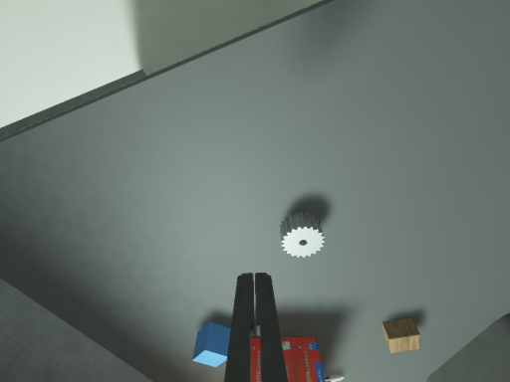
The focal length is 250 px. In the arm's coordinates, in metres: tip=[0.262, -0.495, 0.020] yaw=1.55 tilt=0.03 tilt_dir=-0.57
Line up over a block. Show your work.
Block: at (401, 334)
Going straight down, the gripper lands at: (254, 184)
Offset right in the picture ≈ 0.183 m
Offset up in the picture ≈ -0.214 m
Picture right, in the arm's axes = (cos(yaw), sin(yaw)) = (cos(1.55), sin(1.55)) = (0.021, 1.000)
Picture up, in the arm's axes = (-sin(yaw), cos(yaw)) = (-1.000, 0.021)
Move = offset right * picture right + offset up * picture up = 0.183 * (0.021, 1.000) + (-0.214) * (-1.000, 0.021) = (0.218, 0.179) m
Target = tip + move = (0.262, -0.495) + (0.218, 0.179) = (0.480, -0.316) m
Length of the move = sqrt(0.218^2 + 0.179^2) = 0.282 m
Lined up before the move (within 0.02 m)? 0.282 >= 0.02, so no
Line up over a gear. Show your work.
Gear: at (299, 231)
Going straight down, the gripper lands at: (254, 184)
Offset right in the picture ≈ 0.038 m
Offset up in the picture ≈ -0.035 m
Picture right, in the arm's axes = (cos(yaw), sin(yaw)) = (cos(1.55), sin(1.55)) = (0.021, 1.000)
Picture up, in the arm's axes = (-sin(yaw), cos(yaw)) = (-1.000, 0.021)
Move = offset right * picture right + offset up * picture up = 0.038 * (0.021, 1.000) + (-0.035) * (-1.000, 0.021) = (0.036, 0.037) m
Target = tip + move = (0.262, -0.495) + (0.036, 0.037) = (0.298, -0.458) m
Length of the move = sqrt(0.036^2 + 0.037^2) = 0.052 m
Lined up before the move (within 0.02 m)? 0.052 >= 0.02, so no
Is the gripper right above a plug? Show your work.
Plug: at (335, 376)
Going straight down, the gripper lands at: (254, 184)
Offset right in the picture ≈ 0.130 m
Offset up in the picture ≈ -0.377 m
Picture right, in the arm's axes = (cos(yaw), sin(yaw)) = (cos(1.55), sin(1.55)) = (0.021, 1.000)
Picture up, in the arm's axes = (-sin(yaw), cos(yaw)) = (-1.000, 0.021)
Move = offset right * picture right + offset up * picture up = 0.130 * (0.021, 1.000) + (-0.377) * (-1.000, 0.021) = (0.380, 0.122) m
Target = tip + move = (0.262, -0.495) + (0.380, 0.122) = (0.642, -0.373) m
Length of the move = sqrt(0.380^2 + 0.122^2) = 0.399 m
Lined up (within 0.02 m)? 0.399 >= 0.02, so no
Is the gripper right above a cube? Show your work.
Cube: at (211, 344)
Going straight down, the gripper lands at: (254, 184)
Offset right in the picture ≈ -0.056 m
Offset up in the picture ≈ -0.221 m
Picture right, in the arm's axes = (cos(yaw), sin(yaw)) = (cos(1.55), sin(1.55)) = (0.021, 1.000)
Picture up, in the arm's axes = (-sin(yaw), cos(yaw)) = (-1.000, 0.021)
Move = offset right * picture right + offset up * picture up = -0.056 * (0.021, 1.000) + (-0.221) * (-1.000, 0.021) = (0.220, -0.061) m
Target = tip + move = (0.262, -0.495) + (0.220, -0.061) = (0.482, -0.556) m
Length of the move = sqrt(0.220^2 + (-0.061)^2) = 0.228 m
Lined up (within 0.02 m)? 0.228 >= 0.02, so no
